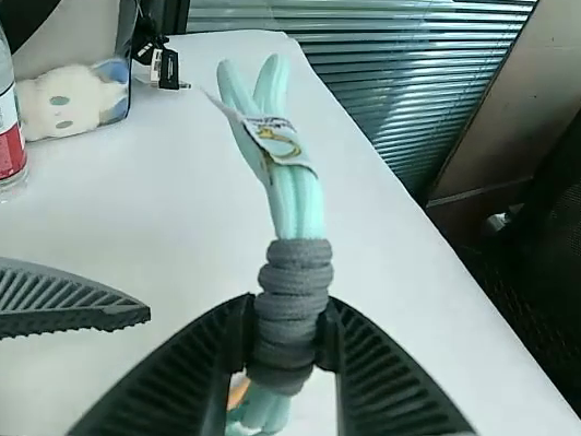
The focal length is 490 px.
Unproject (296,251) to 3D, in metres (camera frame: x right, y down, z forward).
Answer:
(0.002, 0.009, 0.129)

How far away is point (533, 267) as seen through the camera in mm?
749

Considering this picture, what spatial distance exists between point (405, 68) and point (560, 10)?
371 mm

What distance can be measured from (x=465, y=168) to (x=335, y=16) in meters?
0.685

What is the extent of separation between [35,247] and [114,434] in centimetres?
40.4

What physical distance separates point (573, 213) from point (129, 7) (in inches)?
23.56

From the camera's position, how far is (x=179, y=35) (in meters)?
0.704

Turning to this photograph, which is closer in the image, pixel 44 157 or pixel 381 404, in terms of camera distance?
pixel 381 404

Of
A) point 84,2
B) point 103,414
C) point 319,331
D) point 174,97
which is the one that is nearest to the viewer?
point 103,414

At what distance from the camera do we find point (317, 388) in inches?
17.16

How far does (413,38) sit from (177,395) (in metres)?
1.016

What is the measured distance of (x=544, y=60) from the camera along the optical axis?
1171 mm

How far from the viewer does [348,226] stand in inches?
22.21

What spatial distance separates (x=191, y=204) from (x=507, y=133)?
107.1 cm

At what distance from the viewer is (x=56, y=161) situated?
1.639 ft

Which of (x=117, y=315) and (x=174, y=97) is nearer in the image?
(x=117, y=315)

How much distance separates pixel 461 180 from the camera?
1.398 meters

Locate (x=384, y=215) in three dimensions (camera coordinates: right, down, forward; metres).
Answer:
(0.114, -0.003, 0.592)

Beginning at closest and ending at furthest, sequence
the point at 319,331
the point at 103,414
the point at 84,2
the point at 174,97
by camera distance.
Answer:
the point at 103,414
the point at 319,331
the point at 84,2
the point at 174,97

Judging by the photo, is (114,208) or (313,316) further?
(114,208)

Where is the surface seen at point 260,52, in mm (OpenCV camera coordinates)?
(-43, -239, 722)

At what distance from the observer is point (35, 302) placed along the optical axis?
0.527ft

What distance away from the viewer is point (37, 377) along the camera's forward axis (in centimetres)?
37.2
